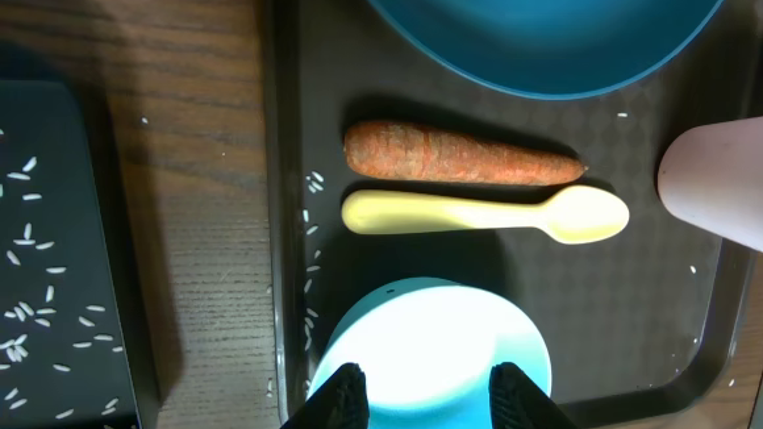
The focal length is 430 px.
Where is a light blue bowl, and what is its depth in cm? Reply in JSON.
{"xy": [550, 48], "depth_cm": 20.8}
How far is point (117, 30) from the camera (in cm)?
17.4
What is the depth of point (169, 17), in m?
0.18
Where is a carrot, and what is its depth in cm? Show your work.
Location: (396, 151)
Edge pixels: (462, 182), (466, 136)
Span in pixels = √((466 - 462)² + (182 - 136)²) = 46 px
Actual span ≈ 2.2 cm
Distance = focal length · actual span / span in pixels = 430 · 2.2 / 46 = 20.6 cm
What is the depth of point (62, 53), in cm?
17.1
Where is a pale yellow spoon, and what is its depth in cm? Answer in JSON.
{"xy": [583, 215], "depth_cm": 24.0}
